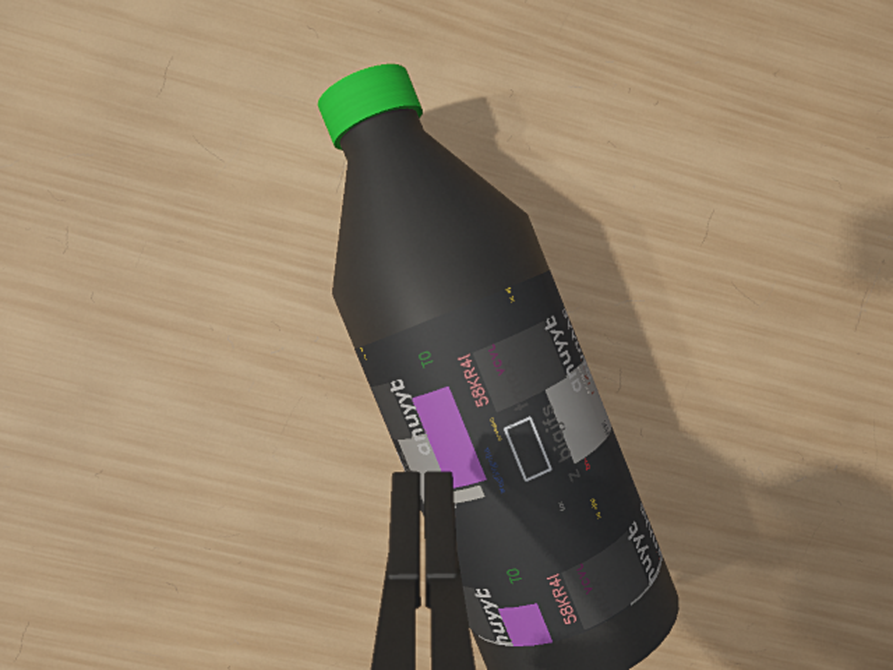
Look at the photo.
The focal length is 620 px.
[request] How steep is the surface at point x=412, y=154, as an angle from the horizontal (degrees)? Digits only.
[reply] 33
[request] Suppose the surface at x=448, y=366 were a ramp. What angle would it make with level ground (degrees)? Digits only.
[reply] 16
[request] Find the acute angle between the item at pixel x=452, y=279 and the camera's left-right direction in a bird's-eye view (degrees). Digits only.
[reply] 68
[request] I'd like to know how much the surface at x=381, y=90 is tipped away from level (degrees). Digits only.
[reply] 15
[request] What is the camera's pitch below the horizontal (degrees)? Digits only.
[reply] 85
